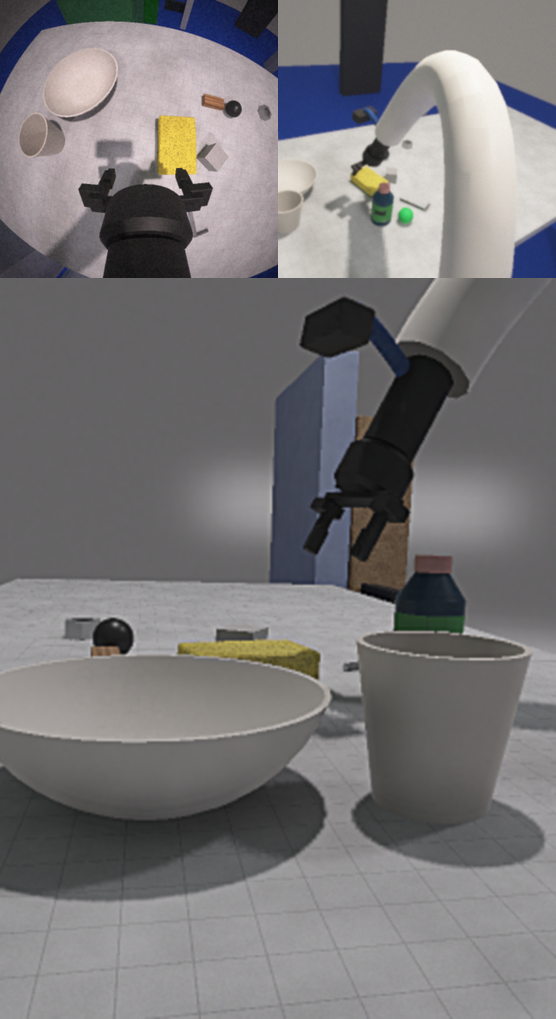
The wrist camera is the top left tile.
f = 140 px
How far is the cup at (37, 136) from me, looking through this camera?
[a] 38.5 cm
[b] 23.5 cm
b
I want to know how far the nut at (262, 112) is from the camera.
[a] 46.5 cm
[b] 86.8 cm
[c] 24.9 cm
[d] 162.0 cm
c
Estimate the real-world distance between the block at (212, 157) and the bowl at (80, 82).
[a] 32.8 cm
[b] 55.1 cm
a
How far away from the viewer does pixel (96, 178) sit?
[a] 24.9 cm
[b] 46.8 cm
a
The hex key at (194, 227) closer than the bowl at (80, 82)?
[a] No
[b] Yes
b
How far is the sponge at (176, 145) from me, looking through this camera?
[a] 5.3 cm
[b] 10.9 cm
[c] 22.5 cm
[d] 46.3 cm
c
